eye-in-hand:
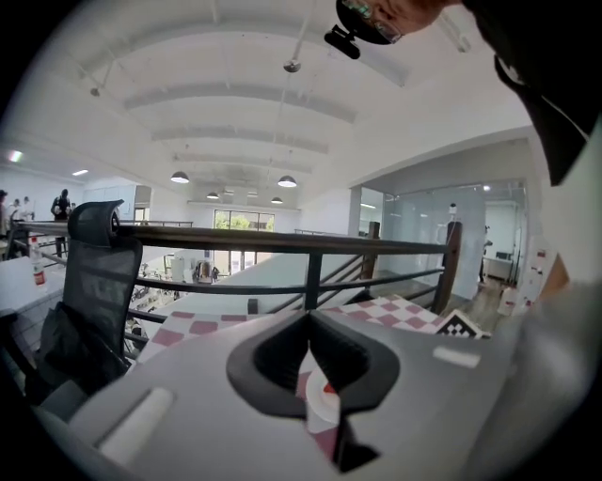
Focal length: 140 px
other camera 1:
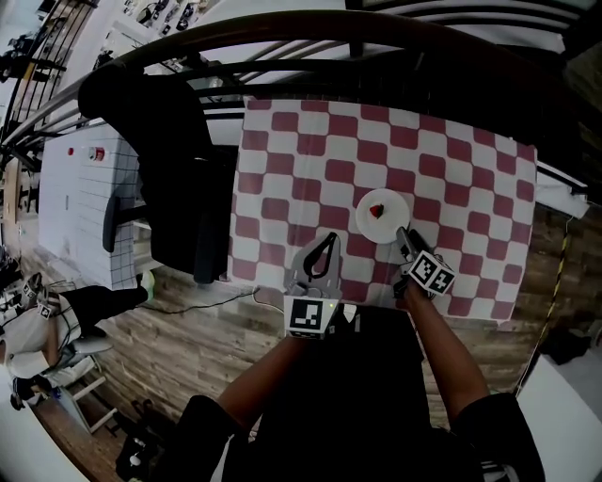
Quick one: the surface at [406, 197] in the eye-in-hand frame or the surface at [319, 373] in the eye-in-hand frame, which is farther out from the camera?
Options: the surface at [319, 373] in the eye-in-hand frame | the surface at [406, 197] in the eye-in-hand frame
the surface at [406, 197] in the eye-in-hand frame
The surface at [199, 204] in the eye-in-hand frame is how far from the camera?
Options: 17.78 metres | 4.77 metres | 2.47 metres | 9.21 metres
4.77 metres
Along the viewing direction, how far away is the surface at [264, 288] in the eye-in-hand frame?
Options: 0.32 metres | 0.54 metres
0.54 metres
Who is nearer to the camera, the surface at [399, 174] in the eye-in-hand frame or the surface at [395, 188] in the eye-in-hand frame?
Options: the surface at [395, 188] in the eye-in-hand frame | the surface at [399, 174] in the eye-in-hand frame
the surface at [399, 174] in the eye-in-hand frame
